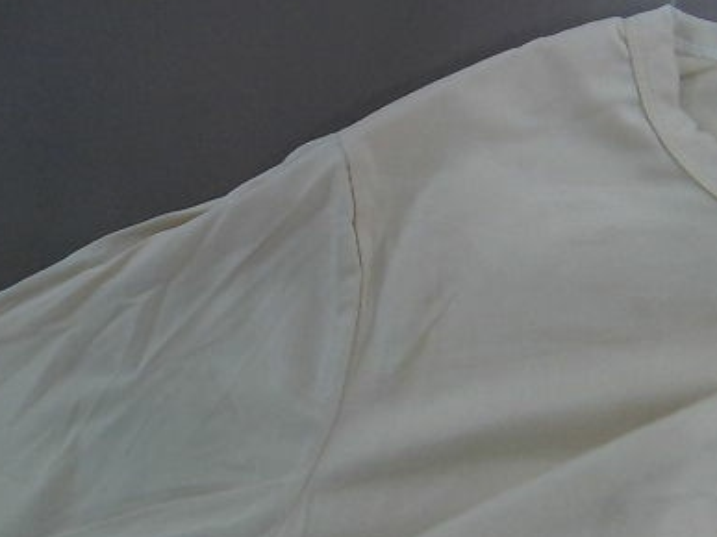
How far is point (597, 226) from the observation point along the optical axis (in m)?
0.32

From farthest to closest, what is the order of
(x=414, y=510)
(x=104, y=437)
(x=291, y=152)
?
(x=291, y=152)
(x=104, y=437)
(x=414, y=510)

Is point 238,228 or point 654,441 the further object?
point 238,228

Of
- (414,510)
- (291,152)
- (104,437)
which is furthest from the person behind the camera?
(291,152)

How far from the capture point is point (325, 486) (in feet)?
0.98

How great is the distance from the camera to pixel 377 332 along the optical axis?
316 millimetres

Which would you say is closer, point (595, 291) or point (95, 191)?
point (595, 291)

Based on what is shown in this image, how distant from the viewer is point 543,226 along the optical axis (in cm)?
32.4

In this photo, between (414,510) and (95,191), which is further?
(95,191)

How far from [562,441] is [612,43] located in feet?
0.49

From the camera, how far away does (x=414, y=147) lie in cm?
32.8

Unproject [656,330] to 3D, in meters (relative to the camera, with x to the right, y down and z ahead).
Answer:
(0.103, 0.021, 0.312)

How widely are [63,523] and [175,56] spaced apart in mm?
188

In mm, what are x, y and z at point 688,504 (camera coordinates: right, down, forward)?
(105, 75, 293)

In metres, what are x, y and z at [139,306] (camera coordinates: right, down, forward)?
(-0.084, 0.015, 0.326)

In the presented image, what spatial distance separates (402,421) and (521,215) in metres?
0.09

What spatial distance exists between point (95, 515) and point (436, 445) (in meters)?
0.12

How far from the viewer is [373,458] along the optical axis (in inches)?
11.83

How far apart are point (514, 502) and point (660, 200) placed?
0.402ft

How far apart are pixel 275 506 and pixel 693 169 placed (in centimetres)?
19.5

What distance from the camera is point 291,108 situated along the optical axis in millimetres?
342

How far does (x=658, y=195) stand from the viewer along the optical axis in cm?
32.5

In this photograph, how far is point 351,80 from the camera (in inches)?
13.52
